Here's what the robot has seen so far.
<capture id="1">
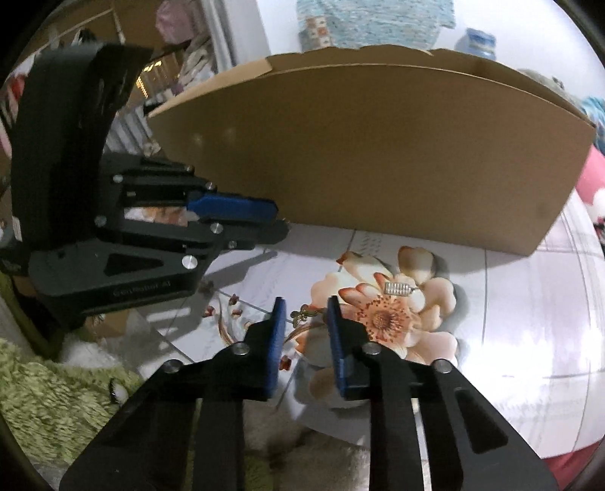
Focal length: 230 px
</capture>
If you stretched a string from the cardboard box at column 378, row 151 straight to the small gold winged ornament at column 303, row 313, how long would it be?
Just about 10.0 centimetres.
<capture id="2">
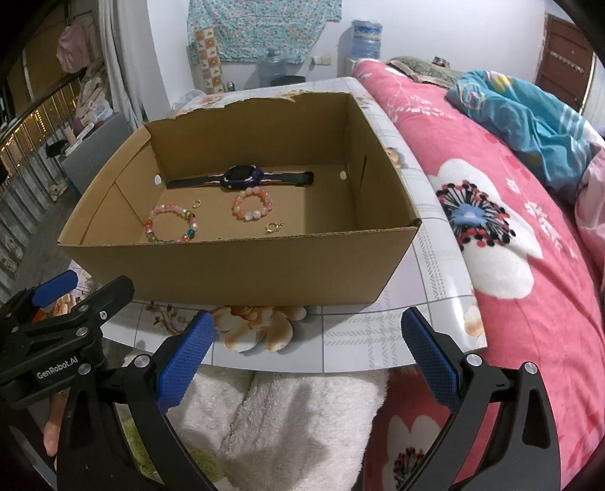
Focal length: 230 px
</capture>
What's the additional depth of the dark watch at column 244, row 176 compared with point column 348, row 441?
Roughly 14.4 centimetres.
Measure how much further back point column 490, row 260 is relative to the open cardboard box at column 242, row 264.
Point column 490, row 260 is 6.4 centimetres farther back.
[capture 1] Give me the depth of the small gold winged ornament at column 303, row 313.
Looks like 13.5 centimetres.
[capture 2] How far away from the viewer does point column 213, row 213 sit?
Roughly 27.7 centimetres.
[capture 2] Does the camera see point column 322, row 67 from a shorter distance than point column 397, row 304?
No.
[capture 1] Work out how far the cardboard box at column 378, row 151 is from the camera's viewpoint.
It's 10.7 centimetres away.
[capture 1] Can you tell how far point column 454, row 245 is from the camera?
The camera is 14.1 centimetres from point column 454, row 245.
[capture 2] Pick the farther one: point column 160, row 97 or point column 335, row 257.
It would be point column 160, row 97.
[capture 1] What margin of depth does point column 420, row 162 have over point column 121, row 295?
Depth difference is 3.4 centimetres.
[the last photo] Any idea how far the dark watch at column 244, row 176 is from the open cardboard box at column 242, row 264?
The distance is about 19.7 centimetres.
